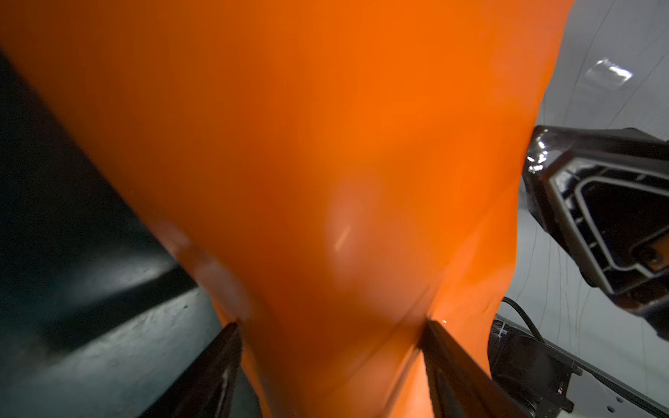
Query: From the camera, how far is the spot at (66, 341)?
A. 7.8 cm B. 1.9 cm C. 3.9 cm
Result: A
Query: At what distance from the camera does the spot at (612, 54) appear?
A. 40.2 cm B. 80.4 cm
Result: A
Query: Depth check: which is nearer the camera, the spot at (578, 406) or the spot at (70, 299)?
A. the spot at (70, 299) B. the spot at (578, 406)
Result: A
